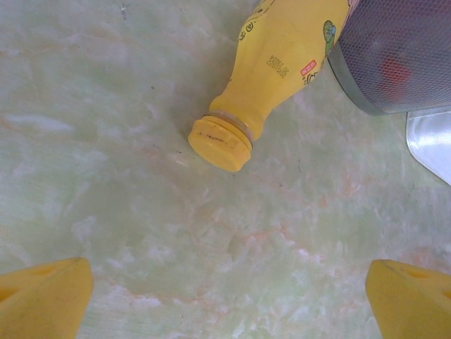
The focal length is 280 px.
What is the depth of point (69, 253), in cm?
15.4
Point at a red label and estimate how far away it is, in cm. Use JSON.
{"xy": [312, 63], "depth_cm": 19.0}
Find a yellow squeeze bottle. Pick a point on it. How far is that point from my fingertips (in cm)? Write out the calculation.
Where the fingertips would meet: pixel (228, 256), depth ≈ 9.5 cm
Yellow squeeze bottle: pixel (287, 38), depth ≈ 17.9 cm
Ahead = object depth - fingertip depth = 17.9 - 9.5 = 8.4 cm
Right of the fingertips ≈ 3.9 cm
Down from the fingertips ≈ -11.5 cm
Total distance = √(ahead² + right² + down²) = √(8.4² + 3.9² + (-11.5)²) = 14.8 cm
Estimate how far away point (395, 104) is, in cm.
31.6
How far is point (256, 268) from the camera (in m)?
0.23
